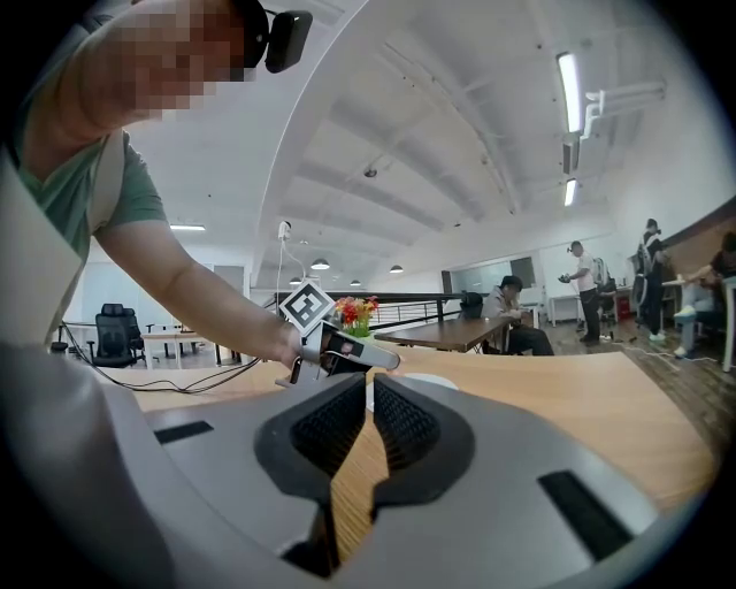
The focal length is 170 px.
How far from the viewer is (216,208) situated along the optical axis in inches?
132.60

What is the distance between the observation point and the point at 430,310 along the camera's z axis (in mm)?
6745

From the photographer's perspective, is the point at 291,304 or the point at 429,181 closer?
the point at 291,304

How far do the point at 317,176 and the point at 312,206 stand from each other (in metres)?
1.049

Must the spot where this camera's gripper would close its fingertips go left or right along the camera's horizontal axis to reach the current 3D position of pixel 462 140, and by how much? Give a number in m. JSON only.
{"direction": "right", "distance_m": 1.610}

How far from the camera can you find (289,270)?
6.410 m

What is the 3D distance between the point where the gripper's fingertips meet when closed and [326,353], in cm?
16.9

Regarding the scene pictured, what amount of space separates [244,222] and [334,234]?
2.887 metres

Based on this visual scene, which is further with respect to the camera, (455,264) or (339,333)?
(455,264)

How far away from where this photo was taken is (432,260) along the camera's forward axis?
6.607 meters

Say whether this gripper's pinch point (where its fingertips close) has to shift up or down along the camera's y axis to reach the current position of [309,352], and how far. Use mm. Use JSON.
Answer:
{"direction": "down", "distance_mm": 33}

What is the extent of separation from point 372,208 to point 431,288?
12.355 ft

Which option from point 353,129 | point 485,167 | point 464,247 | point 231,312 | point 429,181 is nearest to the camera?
point 231,312

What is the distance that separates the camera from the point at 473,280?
6.483 metres

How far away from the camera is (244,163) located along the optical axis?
2428 mm

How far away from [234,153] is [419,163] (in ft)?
11.458

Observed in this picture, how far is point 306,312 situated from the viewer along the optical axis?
24.5 centimetres

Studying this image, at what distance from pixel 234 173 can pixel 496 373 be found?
451.4 centimetres

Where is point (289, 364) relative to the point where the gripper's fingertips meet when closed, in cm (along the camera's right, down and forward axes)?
(-12.4, 6.8, 15.0)

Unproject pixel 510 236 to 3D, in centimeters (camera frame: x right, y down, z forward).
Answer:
(441.7, -169.1, 444.8)

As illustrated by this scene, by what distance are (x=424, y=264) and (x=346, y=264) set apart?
341.6 centimetres

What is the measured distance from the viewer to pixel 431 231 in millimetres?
6408

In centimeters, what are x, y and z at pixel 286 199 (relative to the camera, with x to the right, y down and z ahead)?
(-197.7, -217.9, 367.0)

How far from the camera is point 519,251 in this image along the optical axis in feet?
13.999

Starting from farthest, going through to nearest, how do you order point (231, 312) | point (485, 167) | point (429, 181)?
point (429, 181) > point (485, 167) > point (231, 312)

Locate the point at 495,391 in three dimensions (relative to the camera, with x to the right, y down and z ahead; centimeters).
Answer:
(20.2, 16.3, 21.9)

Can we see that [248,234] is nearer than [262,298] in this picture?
Yes
